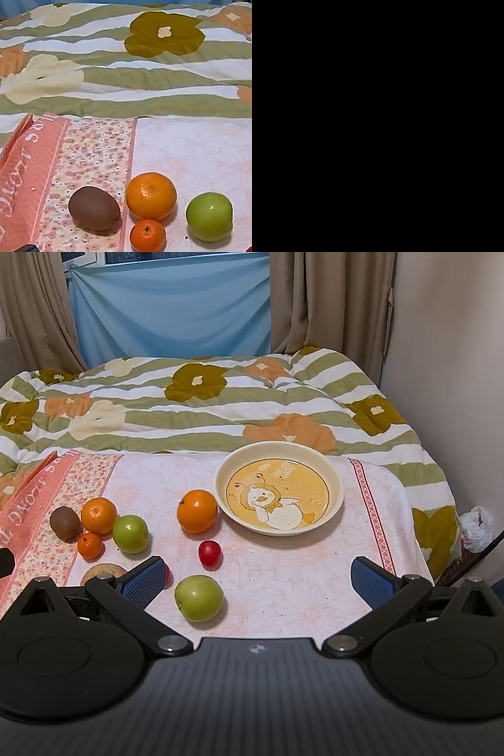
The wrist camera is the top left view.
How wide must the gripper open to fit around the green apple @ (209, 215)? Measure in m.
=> 0.050 meters
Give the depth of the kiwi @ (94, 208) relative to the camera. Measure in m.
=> 0.390 meters
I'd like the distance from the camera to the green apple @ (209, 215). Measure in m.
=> 0.360 meters
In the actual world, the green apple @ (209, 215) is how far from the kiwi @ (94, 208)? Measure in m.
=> 0.129 meters
